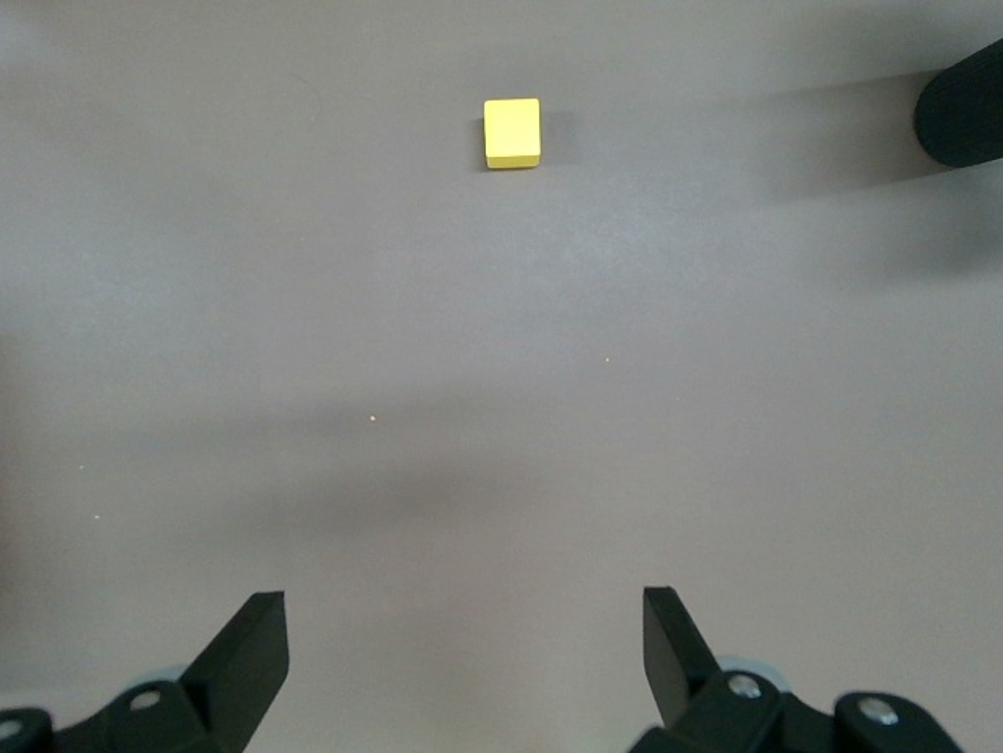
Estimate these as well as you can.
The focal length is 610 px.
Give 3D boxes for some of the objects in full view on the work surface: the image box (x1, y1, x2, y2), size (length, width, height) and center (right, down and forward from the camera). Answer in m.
yellow cube: [484, 99, 541, 169]; [0.053, 0.047, 0.046]; [0.011, -0.223, 0.564] m

